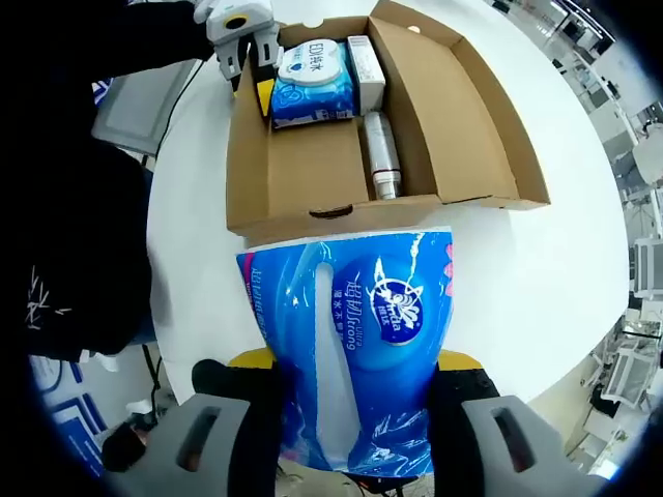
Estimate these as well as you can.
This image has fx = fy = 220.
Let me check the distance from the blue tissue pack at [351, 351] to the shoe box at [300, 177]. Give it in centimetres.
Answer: approx. 20.5 cm
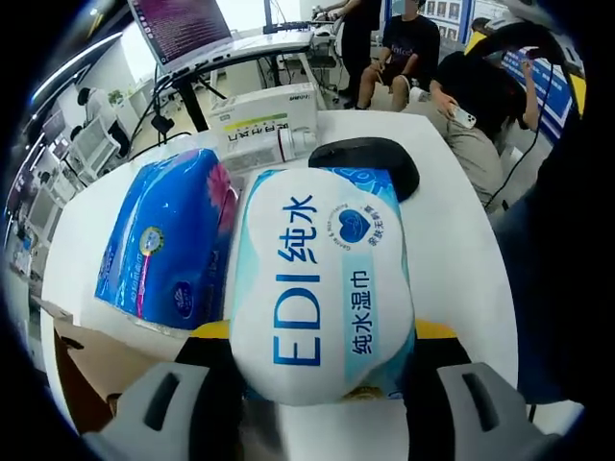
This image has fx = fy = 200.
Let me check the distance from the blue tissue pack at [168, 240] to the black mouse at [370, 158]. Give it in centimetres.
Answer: approx. 15.6 cm
